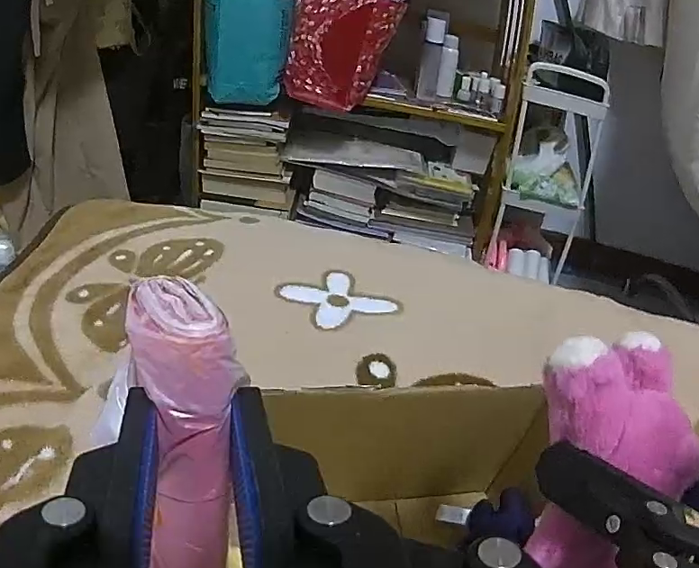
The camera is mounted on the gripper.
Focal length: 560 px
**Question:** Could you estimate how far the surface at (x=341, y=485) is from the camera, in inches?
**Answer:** 12.6

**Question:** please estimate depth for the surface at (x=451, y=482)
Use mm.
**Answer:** 343

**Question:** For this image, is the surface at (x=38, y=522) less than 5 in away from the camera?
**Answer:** Yes.

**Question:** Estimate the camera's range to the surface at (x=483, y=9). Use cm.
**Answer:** 118.5

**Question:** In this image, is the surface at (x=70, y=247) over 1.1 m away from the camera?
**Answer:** No.

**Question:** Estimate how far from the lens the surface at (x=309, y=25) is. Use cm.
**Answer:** 96.1

